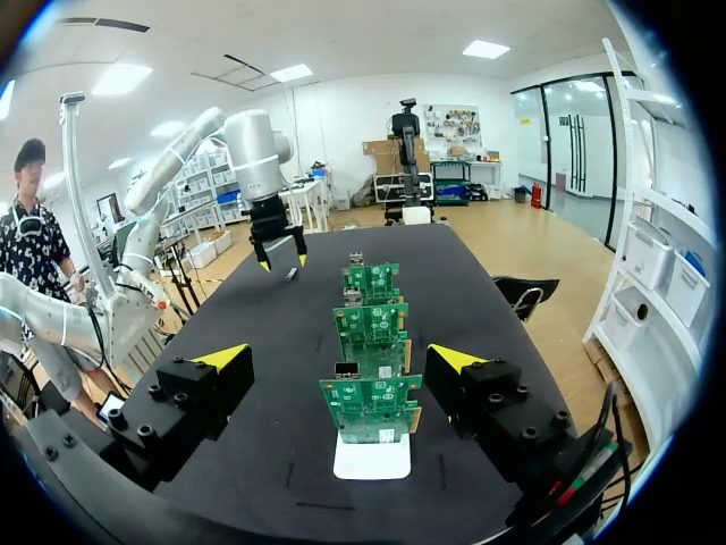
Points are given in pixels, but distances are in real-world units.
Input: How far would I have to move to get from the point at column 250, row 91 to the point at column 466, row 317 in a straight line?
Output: About 488.4 centimeters.
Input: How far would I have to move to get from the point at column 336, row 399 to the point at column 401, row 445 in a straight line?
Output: About 12.8 centimeters.
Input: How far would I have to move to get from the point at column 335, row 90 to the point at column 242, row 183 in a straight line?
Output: About 408.0 centimeters.
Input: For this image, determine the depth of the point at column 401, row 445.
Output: About 19.6 centimeters.
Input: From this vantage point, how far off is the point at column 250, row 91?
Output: About 332.3 centimeters.
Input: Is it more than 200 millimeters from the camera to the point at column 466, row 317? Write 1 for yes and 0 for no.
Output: 1
